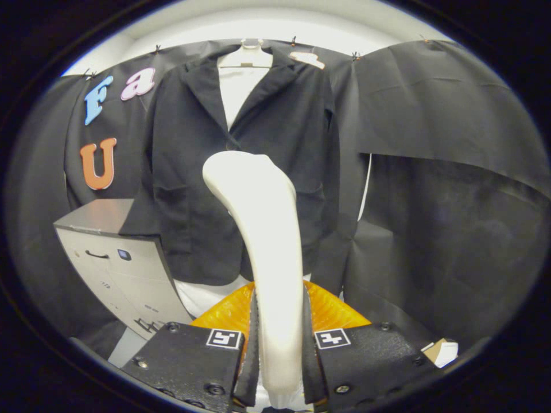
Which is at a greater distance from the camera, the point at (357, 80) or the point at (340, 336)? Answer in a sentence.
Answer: Checking the point at (357, 80) against the point at (340, 336), the farther from the camera turns out to be the point at (357, 80).
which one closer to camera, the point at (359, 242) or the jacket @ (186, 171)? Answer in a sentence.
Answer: Looking at the point at (359, 242) and the jacket @ (186, 171), the camera sits closer to the jacket @ (186, 171).
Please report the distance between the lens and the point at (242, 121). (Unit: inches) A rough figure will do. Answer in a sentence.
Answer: By my estimate, the point at (242, 121) is 13 in from the camera.
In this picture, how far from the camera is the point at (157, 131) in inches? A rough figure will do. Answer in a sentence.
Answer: The point at (157, 131) sits 11 in from the camera.
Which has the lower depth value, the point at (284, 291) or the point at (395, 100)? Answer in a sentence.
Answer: Between the point at (395, 100) and the point at (284, 291), the nearer to the camera turns out to be the point at (284, 291).
